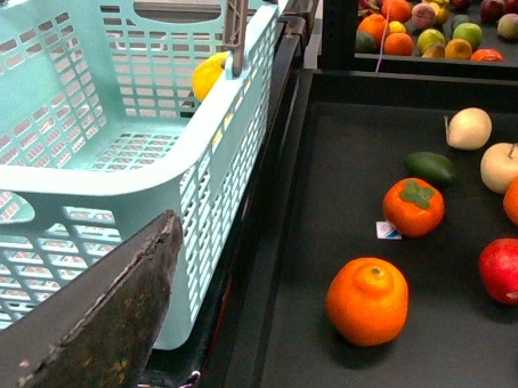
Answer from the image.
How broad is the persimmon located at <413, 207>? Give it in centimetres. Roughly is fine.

Maybe 8 cm.

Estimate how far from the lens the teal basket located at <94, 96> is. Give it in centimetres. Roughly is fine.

Estimated at 56 cm.

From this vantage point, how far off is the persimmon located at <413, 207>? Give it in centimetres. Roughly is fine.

That's 63 cm.

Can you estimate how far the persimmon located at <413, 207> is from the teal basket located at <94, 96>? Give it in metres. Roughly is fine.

Looks like 0.44 m.

